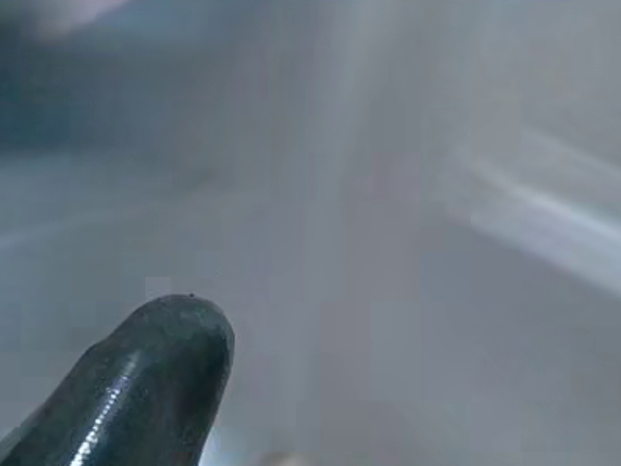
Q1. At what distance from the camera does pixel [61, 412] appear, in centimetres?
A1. 6.7 cm

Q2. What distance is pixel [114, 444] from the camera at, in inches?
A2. 2.6 in

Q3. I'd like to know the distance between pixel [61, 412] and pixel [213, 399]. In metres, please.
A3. 0.032 m

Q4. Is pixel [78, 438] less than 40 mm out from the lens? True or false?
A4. False

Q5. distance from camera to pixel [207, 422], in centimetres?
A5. 9.4 cm

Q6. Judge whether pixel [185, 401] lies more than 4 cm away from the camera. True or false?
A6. True

